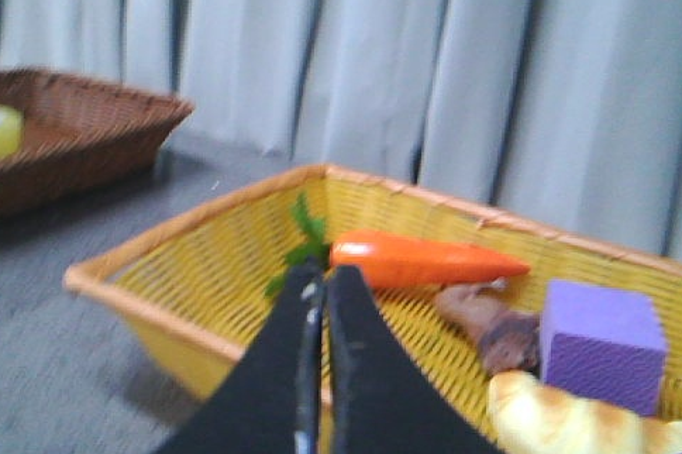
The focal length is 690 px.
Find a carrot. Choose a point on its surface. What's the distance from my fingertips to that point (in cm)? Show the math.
Where the fingertips would meet: at (327, 313), depth ≈ 11.7 cm
Carrot: at (424, 260), depth ≈ 49.1 cm
Ahead = object depth − fingertip depth = 49.1 − 11.7 = 37.4 cm
Right of the fingertips ≈ 7.1 cm
Down from the fingertips ≈ 6.3 cm
Total distance = √(ahead² + right² + down²) = √(37.4² + 7.1² + 6.3²) = 38.6 cm
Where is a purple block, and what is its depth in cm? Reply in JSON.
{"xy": [600, 341], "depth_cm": 37.4}
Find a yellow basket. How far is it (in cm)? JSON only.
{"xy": [207, 270], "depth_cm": 45.1}
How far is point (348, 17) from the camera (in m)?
0.718
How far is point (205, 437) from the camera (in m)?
0.068
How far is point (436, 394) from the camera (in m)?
0.076
